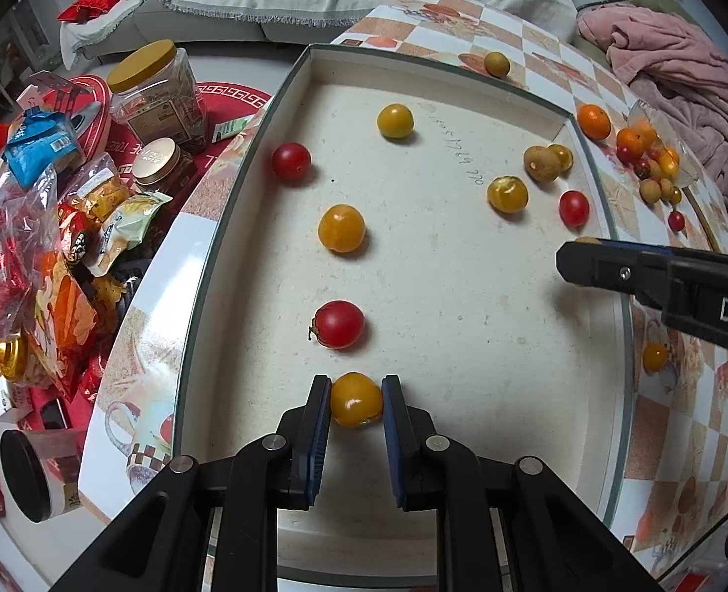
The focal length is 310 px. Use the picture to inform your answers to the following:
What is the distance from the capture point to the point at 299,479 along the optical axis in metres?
0.064

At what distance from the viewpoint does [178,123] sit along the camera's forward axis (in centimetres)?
32.8

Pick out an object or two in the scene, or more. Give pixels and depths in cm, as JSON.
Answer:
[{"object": "yellow tomato", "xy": [355, 399], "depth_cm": 11.0}]

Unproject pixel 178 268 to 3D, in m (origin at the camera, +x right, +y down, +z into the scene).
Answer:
(-0.100, -0.016, 0.144)

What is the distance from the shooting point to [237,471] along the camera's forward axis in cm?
6.0

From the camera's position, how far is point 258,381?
0.127 meters

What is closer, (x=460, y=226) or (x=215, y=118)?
(x=460, y=226)

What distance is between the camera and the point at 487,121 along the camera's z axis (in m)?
0.193

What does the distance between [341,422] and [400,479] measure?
49mm

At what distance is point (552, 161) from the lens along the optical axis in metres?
0.159

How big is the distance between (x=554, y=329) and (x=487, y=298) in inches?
1.87

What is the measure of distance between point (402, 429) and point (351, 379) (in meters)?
0.038

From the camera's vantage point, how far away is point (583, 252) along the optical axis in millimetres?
108

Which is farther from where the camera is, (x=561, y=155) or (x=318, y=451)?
(x=561, y=155)

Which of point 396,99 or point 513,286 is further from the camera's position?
point 396,99

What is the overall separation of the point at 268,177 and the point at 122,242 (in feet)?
0.743

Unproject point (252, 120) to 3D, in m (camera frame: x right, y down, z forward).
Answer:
(-0.078, -0.126, 0.181)

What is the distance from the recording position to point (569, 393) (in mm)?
139
